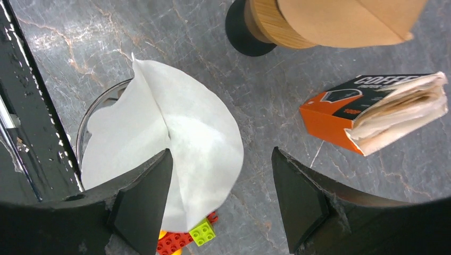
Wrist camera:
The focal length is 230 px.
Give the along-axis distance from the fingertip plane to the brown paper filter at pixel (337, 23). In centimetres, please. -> 8.2
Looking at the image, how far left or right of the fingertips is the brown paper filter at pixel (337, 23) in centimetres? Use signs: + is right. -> +8.3
